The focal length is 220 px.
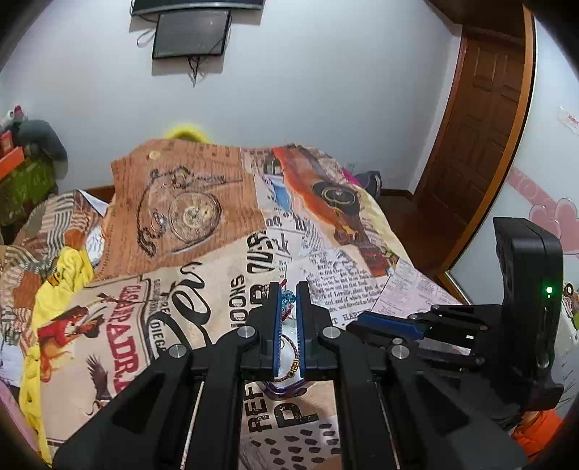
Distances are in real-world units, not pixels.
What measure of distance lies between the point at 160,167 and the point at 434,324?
599 mm

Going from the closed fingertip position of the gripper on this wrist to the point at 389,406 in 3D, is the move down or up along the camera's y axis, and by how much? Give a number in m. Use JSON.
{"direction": "down", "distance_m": 0.024}

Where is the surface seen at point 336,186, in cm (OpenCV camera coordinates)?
(14.9, -15.2, 69.7)

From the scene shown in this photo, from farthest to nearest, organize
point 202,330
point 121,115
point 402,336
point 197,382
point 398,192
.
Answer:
point 398,192, point 121,115, point 202,330, point 402,336, point 197,382

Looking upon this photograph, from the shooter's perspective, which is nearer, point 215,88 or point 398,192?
point 215,88

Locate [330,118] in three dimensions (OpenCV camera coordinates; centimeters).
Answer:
(28.4, -79.1, 137.9)

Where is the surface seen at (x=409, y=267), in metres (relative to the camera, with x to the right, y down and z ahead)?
(0.226, 0.066, 0.373)

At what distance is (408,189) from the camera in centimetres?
210.5

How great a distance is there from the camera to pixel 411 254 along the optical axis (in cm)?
141.0

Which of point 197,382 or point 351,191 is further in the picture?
point 351,191

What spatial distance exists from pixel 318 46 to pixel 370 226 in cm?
119.5

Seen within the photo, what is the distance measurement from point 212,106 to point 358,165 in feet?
3.979

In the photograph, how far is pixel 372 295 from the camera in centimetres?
31.5

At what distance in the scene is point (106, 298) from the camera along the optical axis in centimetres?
26.2

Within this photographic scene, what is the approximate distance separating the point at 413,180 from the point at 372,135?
805mm

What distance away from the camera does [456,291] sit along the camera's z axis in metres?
1.034

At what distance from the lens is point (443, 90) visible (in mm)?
1385

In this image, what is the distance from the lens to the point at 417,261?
135.5 cm

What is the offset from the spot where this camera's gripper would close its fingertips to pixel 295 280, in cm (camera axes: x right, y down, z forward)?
(0.8, 3.4, 18.4)

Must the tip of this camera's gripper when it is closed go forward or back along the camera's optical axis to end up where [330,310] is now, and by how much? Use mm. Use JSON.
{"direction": "forward", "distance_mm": 157}

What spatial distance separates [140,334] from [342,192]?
2.117 feet

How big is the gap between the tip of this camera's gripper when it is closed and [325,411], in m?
0.155

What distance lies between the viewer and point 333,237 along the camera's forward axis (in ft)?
1.732

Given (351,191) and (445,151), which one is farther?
(445,151)

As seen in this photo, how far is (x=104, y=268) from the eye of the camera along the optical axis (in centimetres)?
36.8

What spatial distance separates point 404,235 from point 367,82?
119.3cm

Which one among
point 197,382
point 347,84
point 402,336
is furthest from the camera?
point 347,84
